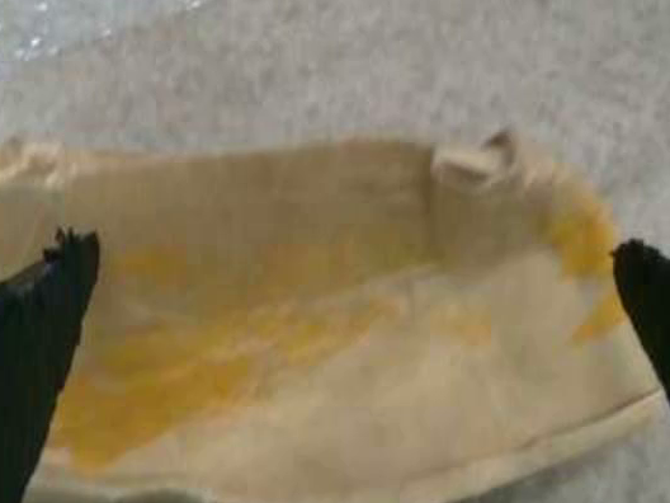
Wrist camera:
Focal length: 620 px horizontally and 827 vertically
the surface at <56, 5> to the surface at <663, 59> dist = 22.7 centimeters
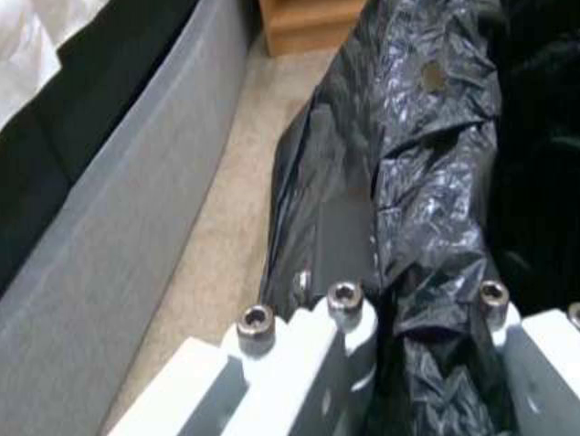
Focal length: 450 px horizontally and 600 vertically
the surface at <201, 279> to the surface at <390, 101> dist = 63.6 centimeters
